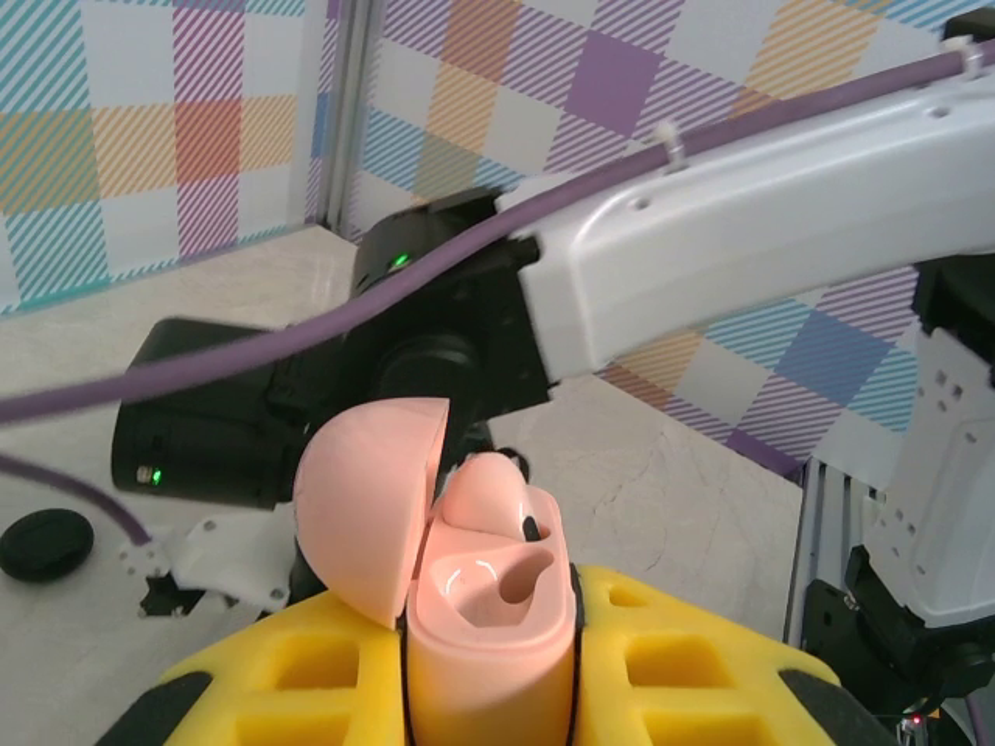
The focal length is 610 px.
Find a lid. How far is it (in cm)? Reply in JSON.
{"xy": [367, 467], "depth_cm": 8.2}
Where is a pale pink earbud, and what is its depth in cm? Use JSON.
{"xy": [485, 498], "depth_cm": 9.0}
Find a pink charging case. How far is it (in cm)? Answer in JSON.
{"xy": [485, 591], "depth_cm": 8.1}
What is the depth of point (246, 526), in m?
0.305
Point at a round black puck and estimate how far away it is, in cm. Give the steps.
Location: (50, 543)
Endpoints: (47, 510), (47, 582)
Size in pixels = 582 - 510 = 72 px
Physical size: about 4.6 cm
Distance = focal length * physical size / size in pixels = 610 * 4.6 / 72 = 39.0 cm
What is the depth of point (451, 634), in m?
0.070
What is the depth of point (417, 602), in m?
0.075
